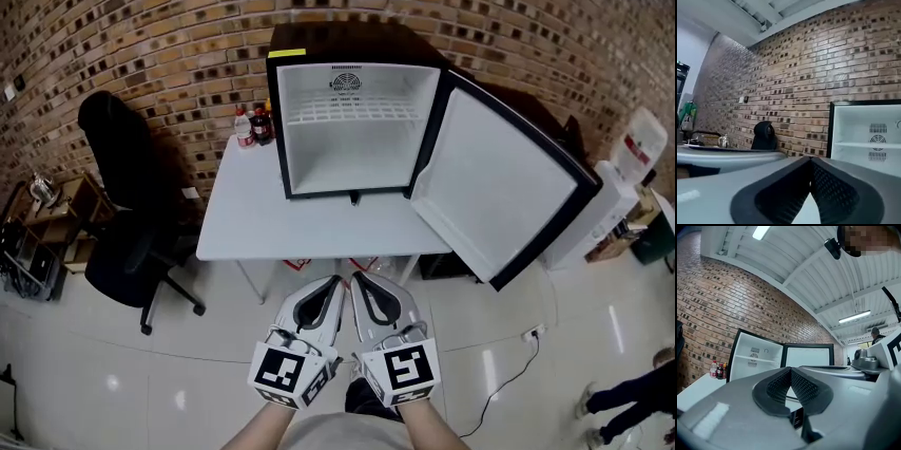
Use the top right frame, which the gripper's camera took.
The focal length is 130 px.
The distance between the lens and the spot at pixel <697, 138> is 1.78 m.
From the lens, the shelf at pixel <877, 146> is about 0.39 m away.
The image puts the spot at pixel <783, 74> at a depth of 1.36 m.
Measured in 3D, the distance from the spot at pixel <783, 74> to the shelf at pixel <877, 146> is 1.18 m.
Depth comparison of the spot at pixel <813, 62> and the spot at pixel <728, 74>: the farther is the spot at pixel <728, 74>.
